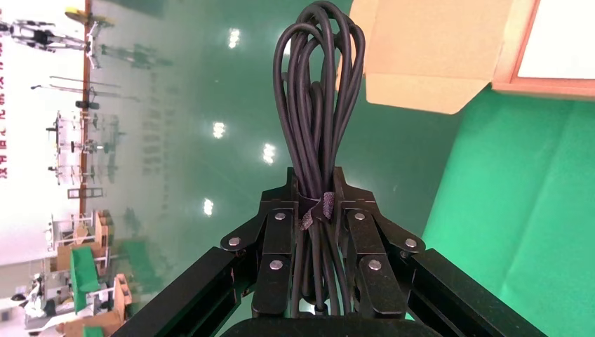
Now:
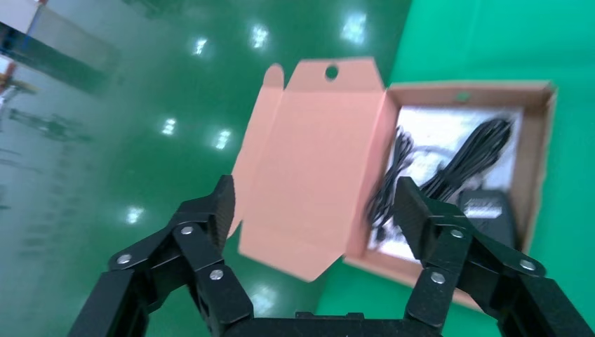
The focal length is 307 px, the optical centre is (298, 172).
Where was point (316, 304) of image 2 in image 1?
[452, 143]
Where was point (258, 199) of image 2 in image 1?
[379, 49]
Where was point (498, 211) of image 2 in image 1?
out of view
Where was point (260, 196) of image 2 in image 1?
[381, 44]
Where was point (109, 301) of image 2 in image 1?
on the gripper
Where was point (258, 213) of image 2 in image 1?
[381, 63]
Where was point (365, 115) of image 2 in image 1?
out of view
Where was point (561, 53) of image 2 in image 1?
out of view
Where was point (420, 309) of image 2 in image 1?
on the gripper
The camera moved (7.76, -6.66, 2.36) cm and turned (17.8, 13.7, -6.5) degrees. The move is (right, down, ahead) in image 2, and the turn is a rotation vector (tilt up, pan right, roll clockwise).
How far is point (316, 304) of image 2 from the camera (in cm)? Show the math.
Match in image 1: (452, 143)
Lens distortion: small
Without the rotation = (452, 143) rotated by (-17.8, -13.7, 6.5) degrees = (368, 251)
Disparity in y = 251 - 304 = -53 px
Pixels from centre = 251 - 172 = 79 px
Depth = (focal length · move down - pixels from centre · move ahead) / disparity = (307 · (-6.66) - 79 · 2.36) / (-53) = (-2044.62 - 186.44) / (-53) = -2231.06 / (-53) = 42.1 cm
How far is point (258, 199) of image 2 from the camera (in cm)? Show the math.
Match in image 1: (379, 49)
Lens distortion: small
Without the rotation = (379, 49) rotated by (-17.8, -13.7, 6.5) degrees = (308, 158)
Disparity in x = 308 - 258 = 50 px
Pixels from centre = 308 - 298 = 10 px
Depth = (focal length · move right - pixels from centre · move ahead) / disparity = (307 · 7.76 - 10 · 2.36) / 50 = (2382.32 - 23.6) / 50 = 2358.72 / 50 = 47.2 cm
